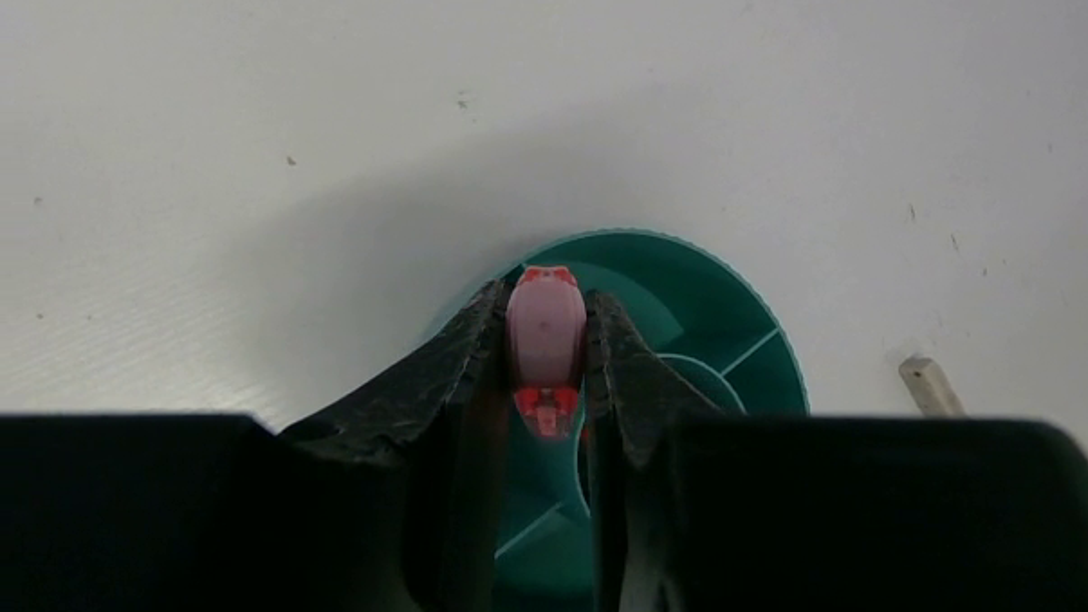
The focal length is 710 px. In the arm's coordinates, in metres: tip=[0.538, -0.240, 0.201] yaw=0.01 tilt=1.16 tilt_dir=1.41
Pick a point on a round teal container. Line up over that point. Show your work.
Round teal container: pixel (695, 311)
Spot straight below the gripper: (417, 355)
Offset right in the image ~ 0.108 m
Offset up in the image ~ 0.019 m
Image right, in the arm's axes = (cos(yaw), sin(yaw)) = (cos(0.01), sin(0.01)) = (1.000, 0.010)
Image up, in the arm's axes = (-sin(yaw), cos(yaw)) = (-0.010, 1.000)
Move = offset right * image right + offset up * image up = 0.108 * (1.000, 0.010) + 0.019 * (-0.010, 1.000) = (0.108, 0.020) m
New position = tip + move = (0.538, -0.240) + (0.108, 0.020) = (0.646, -0.220) m
Distance to move = sqrt(0.108**2 + 0.020**2) = 0.110 m
Already lined up (within 0.02 m)? 0.110 >= 0.02, so no
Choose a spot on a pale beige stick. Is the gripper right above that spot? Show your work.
Pale beige stick: pixel (928, 383)
Spot straight below the gripper: (417, 355)
Offset right in the image ~ 0.279 m
Offset up in the image ~ -0.008 m
Image right, in the arm's axes = (cos(yaw), sin(yaw)) = (cos(0.01), sin(0.01)) = (1.000, 0.010)
Image up, in the arm's axes = (-sin(yaw), cos(yaw)) = (-0.010, 1.000)
Move = offset right * image right + offset up * image up = 0.279 * (1.000, 0.010) + (-0.008) * (-0.010, 1.000) = (0.279, -0.005) m
New position = tip + move = (0.538, -0.240) + (0.279, -0.005) = (0.817, -0.245) m
Distance to move = sqrt(0.279**2 + (-0.005)**2) = 0.279 m
Lined up (within 0.02 m)? 0.279 >= 0.02, so no
